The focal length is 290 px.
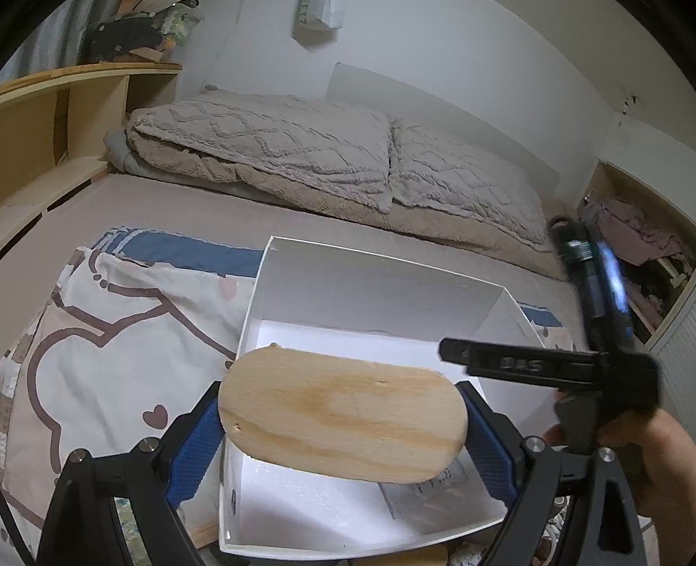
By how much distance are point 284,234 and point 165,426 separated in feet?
1.399

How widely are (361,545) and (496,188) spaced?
3.185 ft

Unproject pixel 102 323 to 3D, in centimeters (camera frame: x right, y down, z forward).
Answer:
(-27.2, 3.8, 22.9)

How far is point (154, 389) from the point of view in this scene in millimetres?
216

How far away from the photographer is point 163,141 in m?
0.527

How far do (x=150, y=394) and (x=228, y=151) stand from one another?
57.1cm

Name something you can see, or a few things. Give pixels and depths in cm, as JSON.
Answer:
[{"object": "cartoon-print cloth", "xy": [109, 341], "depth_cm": 22.2}, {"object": "open white box", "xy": [379, 285], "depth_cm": 32.3}, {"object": "folded beige quilt", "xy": [323, 155], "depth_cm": 65.9}, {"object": "oval wooden board", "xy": [342, 414], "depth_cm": 8.8}]

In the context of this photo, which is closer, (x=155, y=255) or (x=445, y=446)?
(x=445, y=446)

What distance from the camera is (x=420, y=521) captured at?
0.188 m

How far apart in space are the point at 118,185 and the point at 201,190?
0.725 ft

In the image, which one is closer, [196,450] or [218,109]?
[196,450]

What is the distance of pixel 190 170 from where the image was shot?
1.852 feet

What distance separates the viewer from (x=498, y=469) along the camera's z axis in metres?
0.063

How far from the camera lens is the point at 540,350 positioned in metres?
0.126

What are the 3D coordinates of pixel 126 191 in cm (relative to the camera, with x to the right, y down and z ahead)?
(-49.8, -22.2, 48.6)

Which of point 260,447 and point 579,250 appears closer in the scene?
point 260,447

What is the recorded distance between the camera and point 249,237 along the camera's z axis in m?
0.505

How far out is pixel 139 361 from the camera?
9.00 inches
